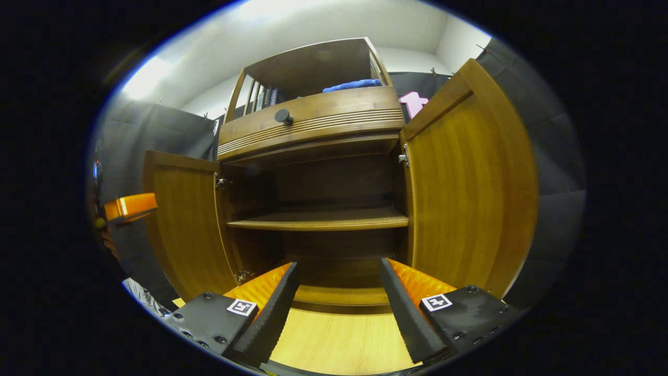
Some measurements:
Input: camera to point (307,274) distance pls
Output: Approximately 63.4 centimeters.
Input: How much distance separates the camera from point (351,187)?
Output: Approximately 75.9 centimeters.
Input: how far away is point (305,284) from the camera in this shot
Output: Approximately 54.6 centimeters.
